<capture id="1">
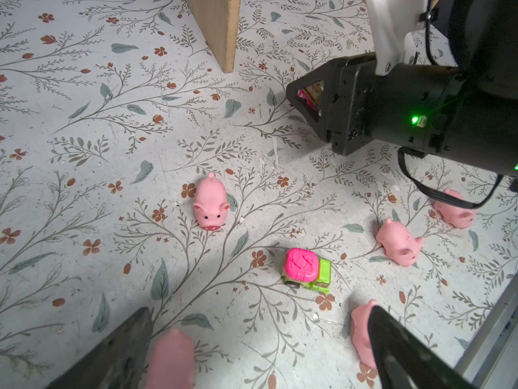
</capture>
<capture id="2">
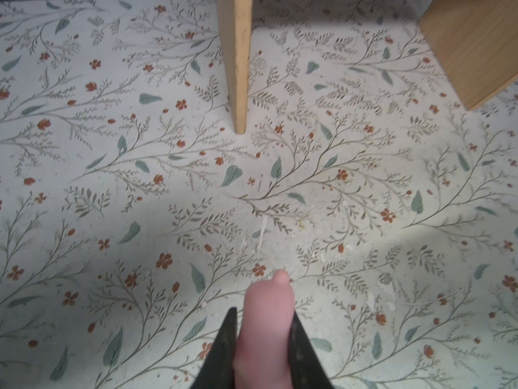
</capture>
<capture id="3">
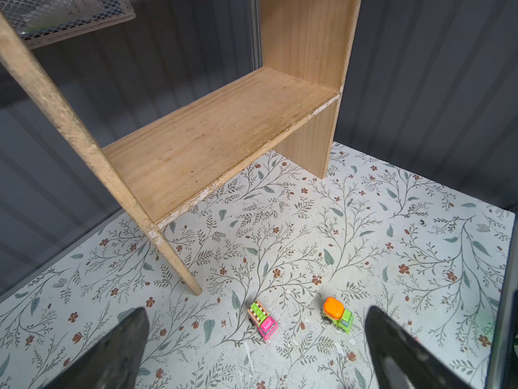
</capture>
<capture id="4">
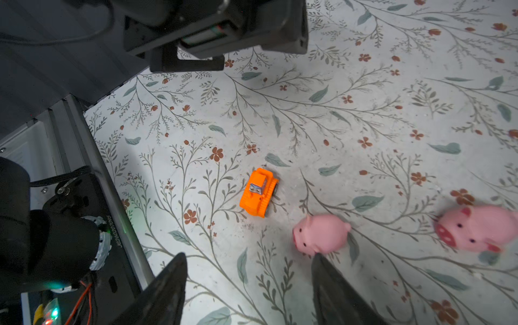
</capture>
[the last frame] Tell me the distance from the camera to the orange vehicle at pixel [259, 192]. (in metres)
0.178 m
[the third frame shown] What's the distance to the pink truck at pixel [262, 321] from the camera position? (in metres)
0.347 m
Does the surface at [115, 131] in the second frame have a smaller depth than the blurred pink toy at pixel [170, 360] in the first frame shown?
No
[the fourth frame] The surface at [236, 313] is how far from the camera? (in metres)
0.162 m
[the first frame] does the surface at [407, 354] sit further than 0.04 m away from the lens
Yes
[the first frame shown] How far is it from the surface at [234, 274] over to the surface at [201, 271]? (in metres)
0.031 m
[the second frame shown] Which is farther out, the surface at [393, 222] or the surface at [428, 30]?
The surface at [428, 30]
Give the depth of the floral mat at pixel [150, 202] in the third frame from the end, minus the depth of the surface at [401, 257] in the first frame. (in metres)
0.036 m
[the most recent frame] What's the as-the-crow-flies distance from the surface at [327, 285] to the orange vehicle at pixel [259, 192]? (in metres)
0.104 m
